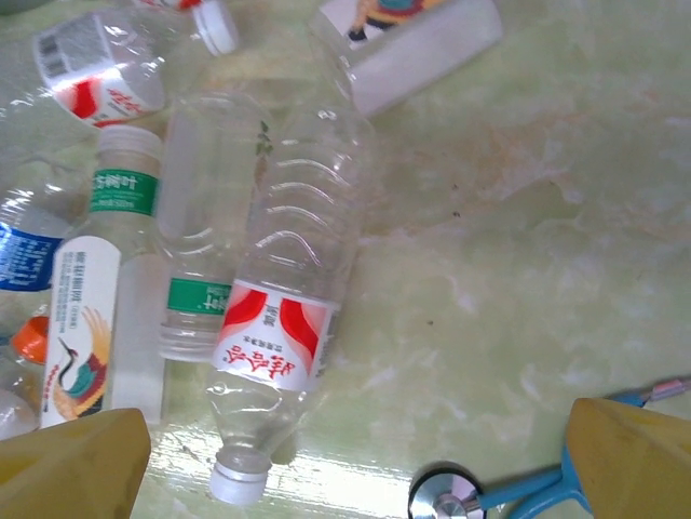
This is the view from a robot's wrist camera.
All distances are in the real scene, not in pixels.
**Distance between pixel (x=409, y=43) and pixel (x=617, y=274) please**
Roughly 18 cm.

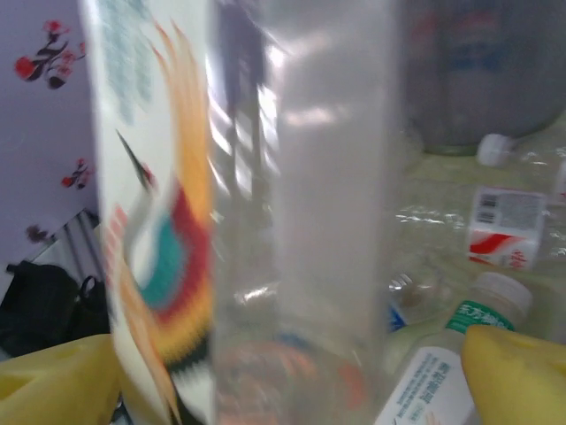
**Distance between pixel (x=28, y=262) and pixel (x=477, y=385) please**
Roughly 41 cm.

